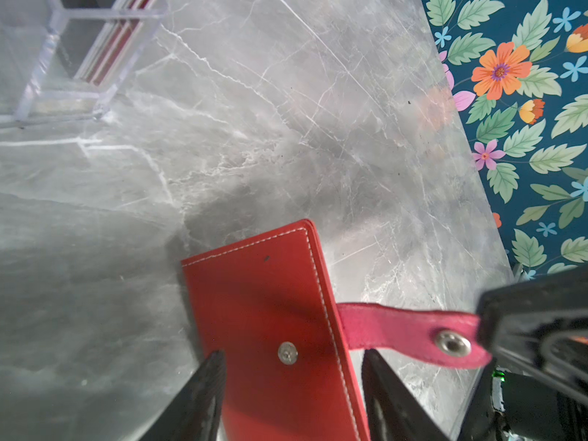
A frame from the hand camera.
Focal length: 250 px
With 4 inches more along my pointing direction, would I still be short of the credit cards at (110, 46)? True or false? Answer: false
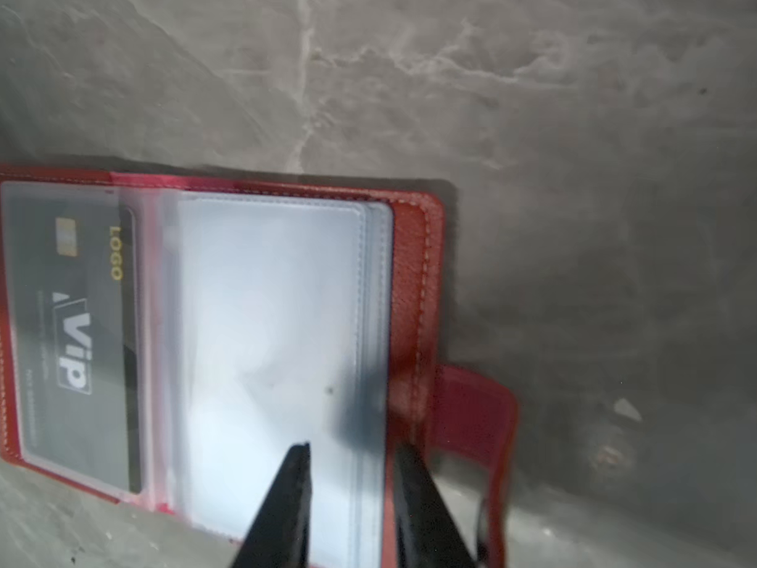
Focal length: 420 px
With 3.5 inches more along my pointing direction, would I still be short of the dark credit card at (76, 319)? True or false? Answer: false
